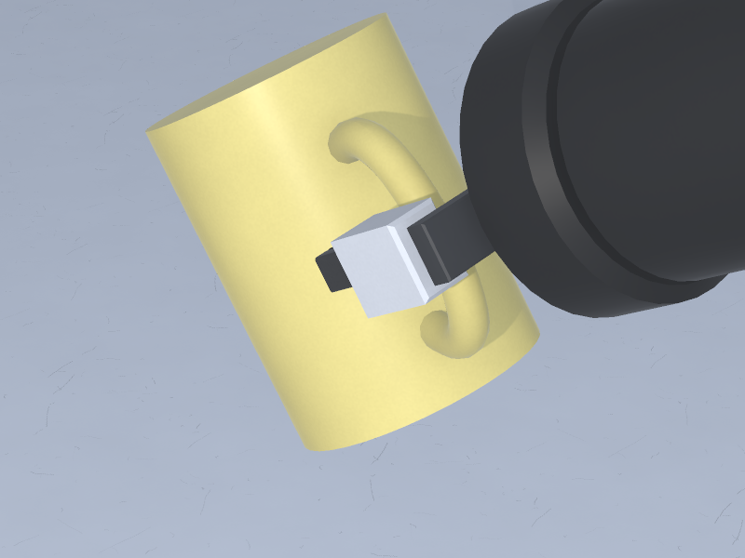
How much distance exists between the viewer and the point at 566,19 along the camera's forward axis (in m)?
0.476

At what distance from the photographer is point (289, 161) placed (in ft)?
1.767

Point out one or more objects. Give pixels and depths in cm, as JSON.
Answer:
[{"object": "mug", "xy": [305, 189], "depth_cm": 54.0}]

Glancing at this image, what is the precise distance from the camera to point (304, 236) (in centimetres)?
54.2

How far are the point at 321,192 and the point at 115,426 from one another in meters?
0.526

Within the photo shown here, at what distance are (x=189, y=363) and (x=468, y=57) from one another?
52.0 cm

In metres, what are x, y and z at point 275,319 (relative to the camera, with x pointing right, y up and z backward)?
(-0.025, -0.010, -0.555)

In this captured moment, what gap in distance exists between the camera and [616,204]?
458mm

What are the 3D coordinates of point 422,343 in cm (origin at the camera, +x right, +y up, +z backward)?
(1.3, -1.6, -54.7)

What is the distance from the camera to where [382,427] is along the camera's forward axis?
55.2 cm

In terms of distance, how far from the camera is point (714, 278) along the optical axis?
1.615 ft

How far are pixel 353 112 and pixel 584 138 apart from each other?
98 millimetres

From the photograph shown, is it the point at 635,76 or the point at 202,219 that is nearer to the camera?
the point at 635,76

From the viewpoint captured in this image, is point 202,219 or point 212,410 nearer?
point 202,219

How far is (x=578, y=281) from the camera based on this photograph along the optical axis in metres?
0.477

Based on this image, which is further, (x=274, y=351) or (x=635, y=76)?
(x=274, y=351)

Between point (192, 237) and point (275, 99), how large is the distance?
72.6 centimetres

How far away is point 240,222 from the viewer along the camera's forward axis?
548 millimetres
